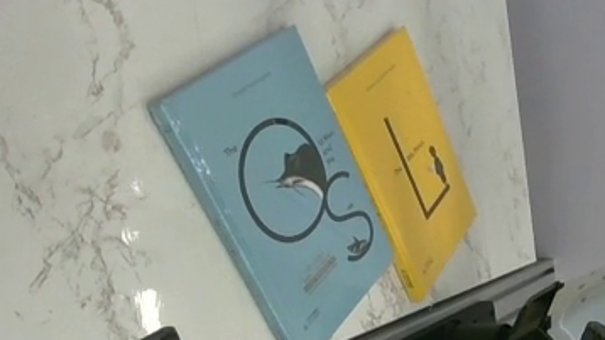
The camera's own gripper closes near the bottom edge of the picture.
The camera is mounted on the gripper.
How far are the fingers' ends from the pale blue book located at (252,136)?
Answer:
0.338 metres away.
